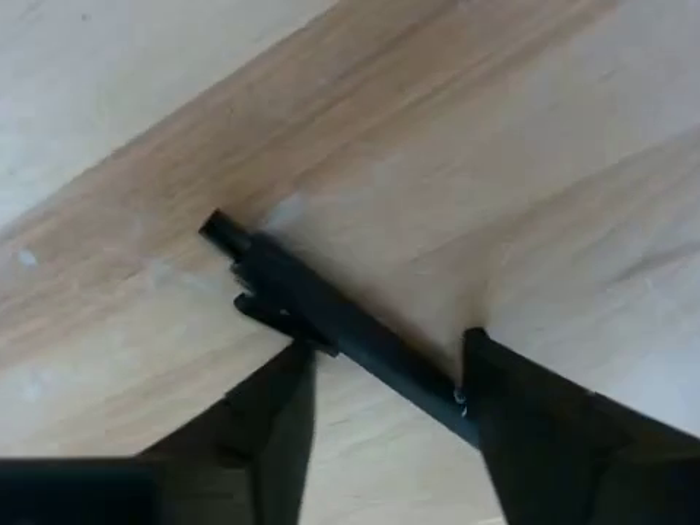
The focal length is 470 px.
Question: Is the black pen at (339, 328) or is the point at (570, 385) the farther one from the camera?
Answer: The black pen at (339, 328).

Question: Q: distance between the point at (570, 385) and the point at (635, 45)?
Answer: Just about 5.7 cm.

Question: Check whether the distance from the camera to the point at (290, 393) exceeds 5 cm.
Answer: yes

Question: How far into the scene is the point at (177, 139), counting from the camera?
Answer: Maybe 8.7 cm.

Question: Quick check: how far is the black pen at (339, 328) from the point at (177, 139)?
Answer: It comes to 4.9 cm.

Question: How long would a straight line from the point at (290, 393) to the point at (264, 366) be?
Answer: They're about 1.1 cm apart.

Question: What distance separates the point at (632, 286) from the point at (0, 38)?
Answer: Just about 12.8 cm.

Question: Distance of the point at (635, 45) from the lens?
Answer: 7.9 cm from the camera.

